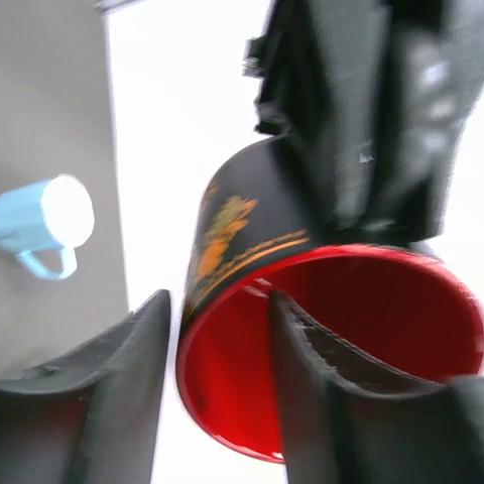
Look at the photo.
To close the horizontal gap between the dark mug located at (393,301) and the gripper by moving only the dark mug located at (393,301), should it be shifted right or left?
Left.

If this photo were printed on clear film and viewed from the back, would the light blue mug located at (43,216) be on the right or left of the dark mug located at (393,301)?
Right.

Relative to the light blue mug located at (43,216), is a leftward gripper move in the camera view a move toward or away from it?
Toward.

